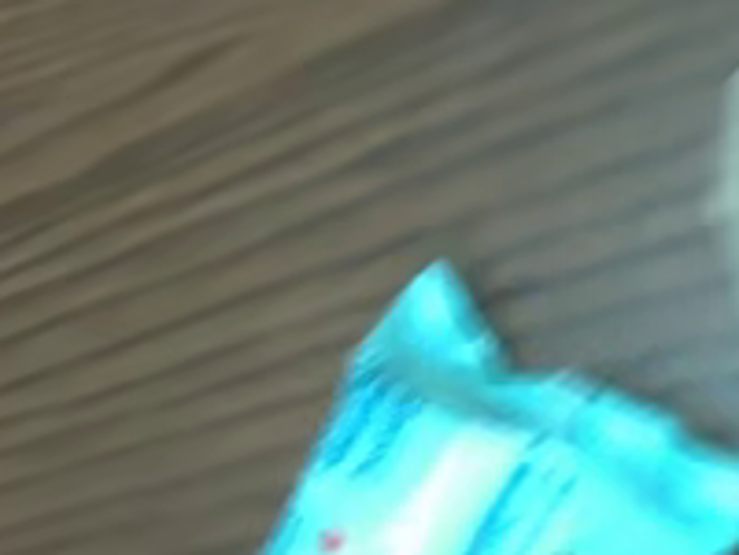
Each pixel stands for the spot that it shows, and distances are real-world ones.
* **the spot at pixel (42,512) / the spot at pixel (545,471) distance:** 13.1 centimeters.
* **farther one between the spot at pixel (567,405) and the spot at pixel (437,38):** The spot at pixel (437,38).
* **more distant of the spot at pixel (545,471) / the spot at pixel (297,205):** The spot at pixel (297,205).
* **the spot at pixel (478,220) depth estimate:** 24.1 centimeters.
